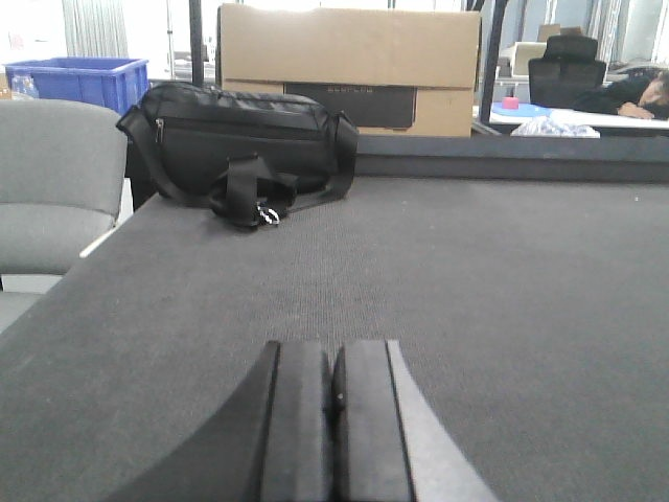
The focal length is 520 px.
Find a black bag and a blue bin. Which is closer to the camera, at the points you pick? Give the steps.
Black bag: pixel (234, 147), depth ~ 76.2 cm
Blue bin: pixel (79, 80), depth ~ 136.0 cm
Compare the depths: 76.2 < 136.0
Closer: black bag
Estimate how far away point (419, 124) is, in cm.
91.9
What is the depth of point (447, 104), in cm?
91.1
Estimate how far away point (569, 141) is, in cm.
91.8
